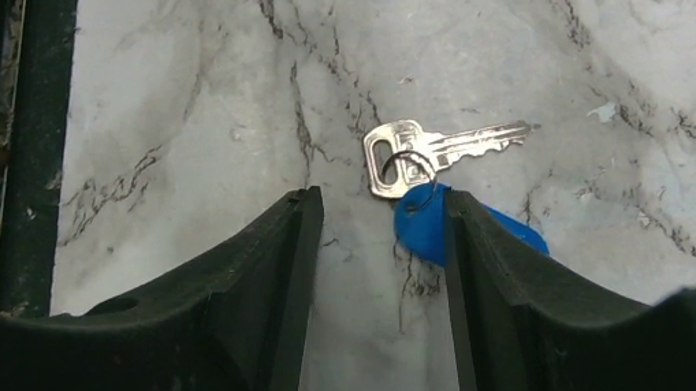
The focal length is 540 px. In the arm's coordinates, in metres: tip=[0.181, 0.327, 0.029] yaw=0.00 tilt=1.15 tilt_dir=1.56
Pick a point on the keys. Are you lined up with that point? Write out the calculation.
Keys: pixel (440, 153)
Spot straight below the gripper: (378, 213)
Offset right in the picture ≈ 0.019 m
Offset up in the picture ≈ 0.019 m
Picture right, in the arm's axes = (cos(yaw), sin(yaw)) = (cos(0.00), sin(0.00)) = (1.000, 0.000)
Picture up, in the arm's axes = (-sin(yaw), cos(yaw)) = (0.000, 1.000)
Move = offset right * picture right + offset up * picture up = 0.019 * (1.000, 0.000) + 0.019 * (0.000, 1.000) = (0.019, 0.019) m
Target = tip + move = (0.181, 0.327) + (0.019, 0.019) = (0.200, 0.346) m
Distance to move = sqrt(0.019^2 + 0.019^2) = 0.027 m
Lined up (within 0.02 m)? 0.027 >= 0.02, so no
